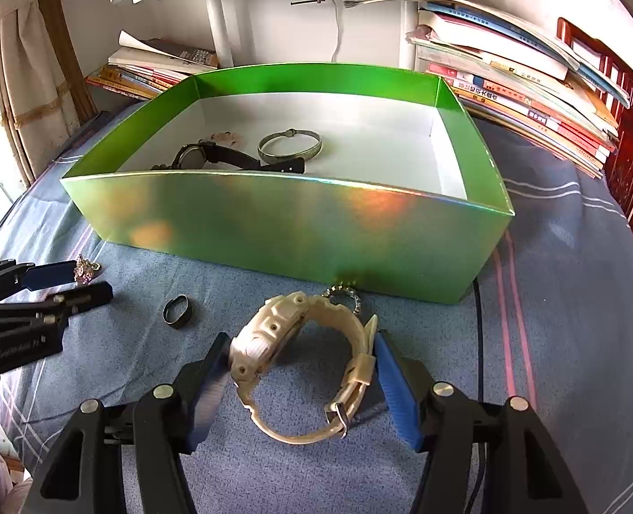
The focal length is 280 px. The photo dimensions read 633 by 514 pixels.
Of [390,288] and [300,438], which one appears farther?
[390,288]

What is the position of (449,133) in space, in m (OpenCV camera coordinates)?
(0.107, -0.099, 0.187)

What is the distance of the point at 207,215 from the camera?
0.13m

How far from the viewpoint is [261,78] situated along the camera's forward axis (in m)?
0.24

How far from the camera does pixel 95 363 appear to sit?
0.13 metres

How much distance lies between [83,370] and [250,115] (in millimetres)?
298

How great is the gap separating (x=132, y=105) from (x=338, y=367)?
615 millimetres

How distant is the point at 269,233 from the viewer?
0.13 metres

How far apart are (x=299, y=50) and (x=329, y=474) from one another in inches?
24.96

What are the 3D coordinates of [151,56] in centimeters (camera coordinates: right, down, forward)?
(-29.3, -37.1, 33.2)

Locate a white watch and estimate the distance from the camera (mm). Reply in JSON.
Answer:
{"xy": [304, 361], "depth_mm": 132}

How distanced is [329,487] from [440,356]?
8.6 cm

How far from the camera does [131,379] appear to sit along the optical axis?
0.403 feet

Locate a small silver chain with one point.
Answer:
(345, 296)

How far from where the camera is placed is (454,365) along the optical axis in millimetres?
124

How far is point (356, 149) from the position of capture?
0.24 m

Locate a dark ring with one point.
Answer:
[178,311]

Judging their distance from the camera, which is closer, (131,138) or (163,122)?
(131,138)

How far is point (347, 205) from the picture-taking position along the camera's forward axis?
0.345 feet

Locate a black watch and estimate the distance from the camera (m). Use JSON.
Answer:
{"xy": [219, 157], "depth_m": 0.226}

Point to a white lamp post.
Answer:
(219, 20)

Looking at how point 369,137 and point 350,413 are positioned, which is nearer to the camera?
point 350,413

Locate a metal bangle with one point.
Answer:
[290,148]
